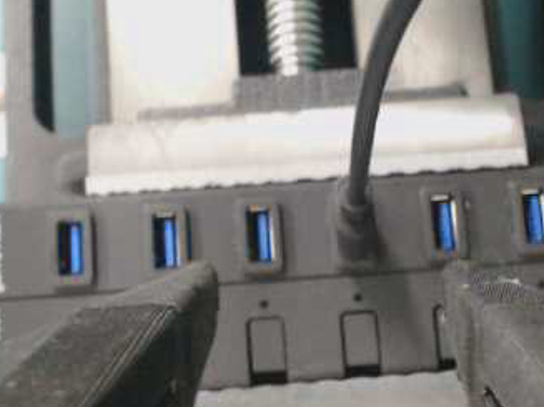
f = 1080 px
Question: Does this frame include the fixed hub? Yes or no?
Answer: Yes.

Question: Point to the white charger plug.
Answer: I'd need a view that shows the white charger plug, and this one doesn't.

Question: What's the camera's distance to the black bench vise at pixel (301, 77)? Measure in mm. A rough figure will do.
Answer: The black bench vise at pixel (301, 77) sits about 261 millimetres away.

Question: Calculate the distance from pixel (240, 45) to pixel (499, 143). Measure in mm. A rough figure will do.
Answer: Best guess: 85 millimetres.

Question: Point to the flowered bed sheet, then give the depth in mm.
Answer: This photo doesn't show any flowered bed sheet.

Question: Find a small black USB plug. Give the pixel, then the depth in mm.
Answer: (355, 230), 228 millimetres

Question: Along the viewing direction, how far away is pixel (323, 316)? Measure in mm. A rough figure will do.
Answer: Pixel (323, 316) sits about 237 millimetres away.

